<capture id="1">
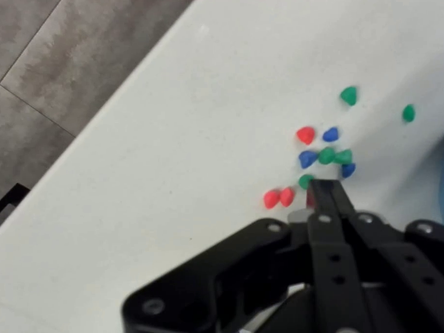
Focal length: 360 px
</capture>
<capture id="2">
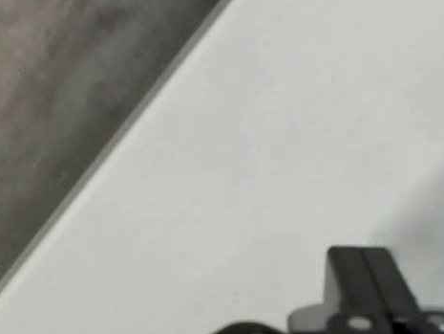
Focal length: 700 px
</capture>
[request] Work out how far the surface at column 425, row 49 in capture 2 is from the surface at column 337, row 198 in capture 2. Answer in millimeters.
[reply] 46
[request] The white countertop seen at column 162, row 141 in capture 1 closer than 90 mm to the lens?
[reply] no
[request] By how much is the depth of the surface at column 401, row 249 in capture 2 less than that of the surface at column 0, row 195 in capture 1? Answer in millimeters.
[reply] 969
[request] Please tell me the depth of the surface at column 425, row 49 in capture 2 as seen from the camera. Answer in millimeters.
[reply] 187
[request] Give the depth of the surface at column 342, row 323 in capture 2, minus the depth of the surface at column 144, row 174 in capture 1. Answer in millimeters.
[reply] -61
